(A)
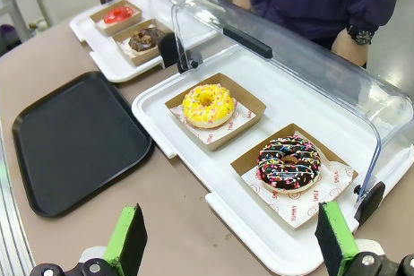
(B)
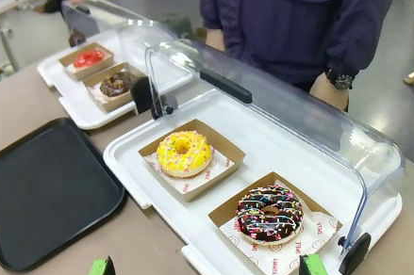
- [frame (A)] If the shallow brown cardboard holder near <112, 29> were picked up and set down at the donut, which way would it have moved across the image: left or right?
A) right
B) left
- A) right
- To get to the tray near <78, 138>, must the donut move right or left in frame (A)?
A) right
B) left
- B) left
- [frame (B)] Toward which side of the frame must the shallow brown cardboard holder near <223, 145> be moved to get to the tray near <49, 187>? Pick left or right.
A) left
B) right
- A) left
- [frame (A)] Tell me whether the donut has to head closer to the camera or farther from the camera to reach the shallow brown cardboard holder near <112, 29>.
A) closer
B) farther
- B) farther
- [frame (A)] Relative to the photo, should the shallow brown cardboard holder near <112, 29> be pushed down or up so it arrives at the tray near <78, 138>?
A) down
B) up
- A) down
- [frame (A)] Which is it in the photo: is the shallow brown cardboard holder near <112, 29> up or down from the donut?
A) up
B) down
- A) up
